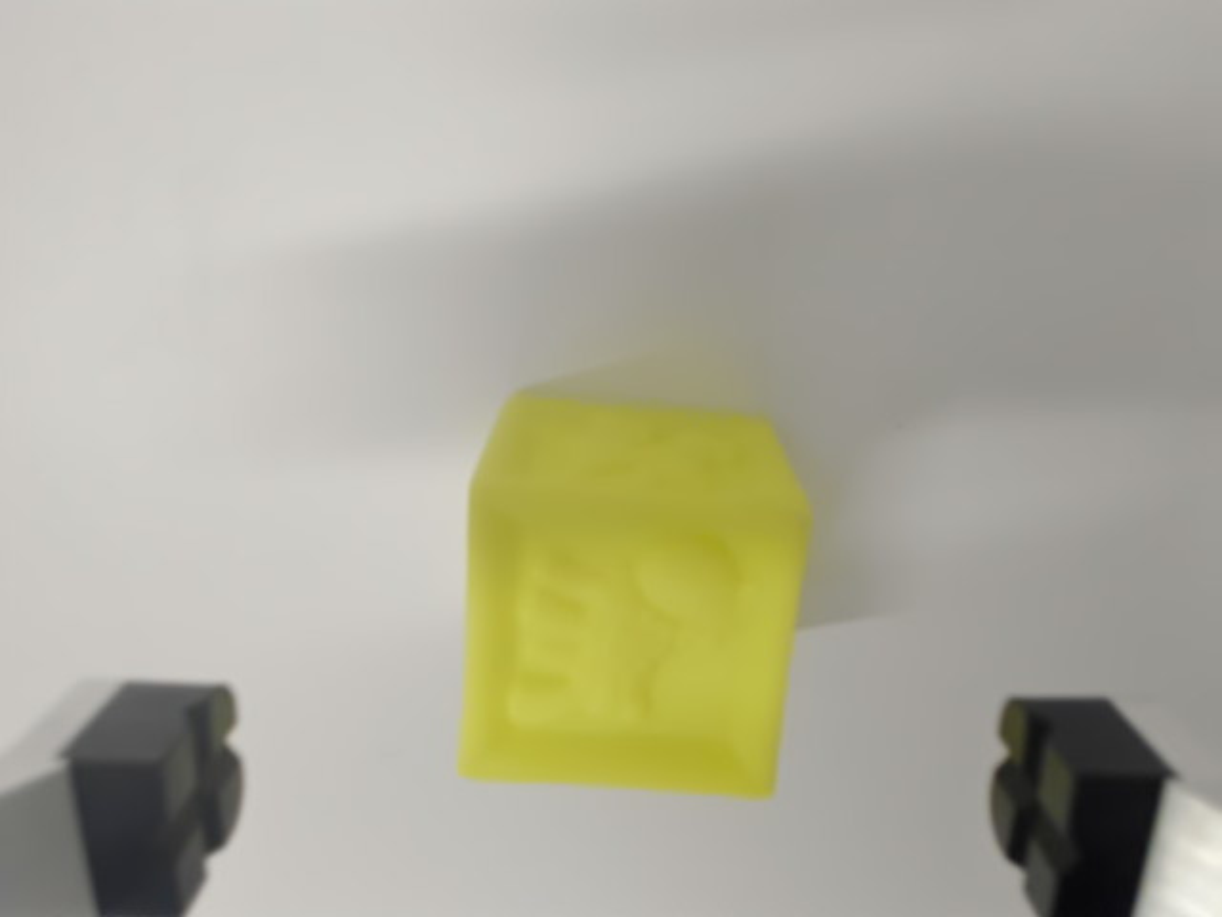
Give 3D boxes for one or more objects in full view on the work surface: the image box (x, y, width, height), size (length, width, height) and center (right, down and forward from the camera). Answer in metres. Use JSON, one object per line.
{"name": "yellow cube", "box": [460, 395, 350, 402], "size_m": [0.051, 0.051, 0.061], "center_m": [0.004, 0.020, 0.179]}

